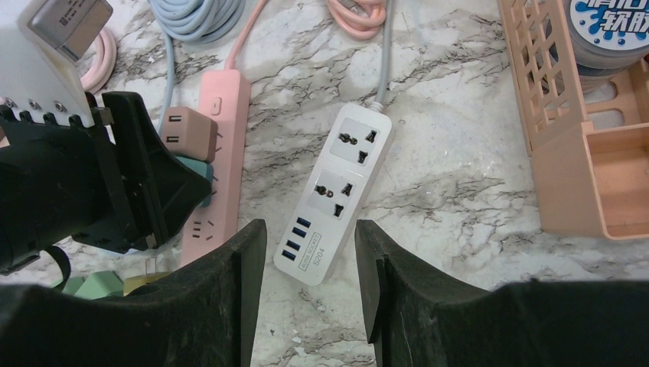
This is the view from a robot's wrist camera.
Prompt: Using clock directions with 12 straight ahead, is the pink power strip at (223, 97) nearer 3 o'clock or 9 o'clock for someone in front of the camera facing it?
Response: 3 o'clock

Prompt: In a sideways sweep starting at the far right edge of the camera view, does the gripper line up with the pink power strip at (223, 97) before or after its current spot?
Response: after

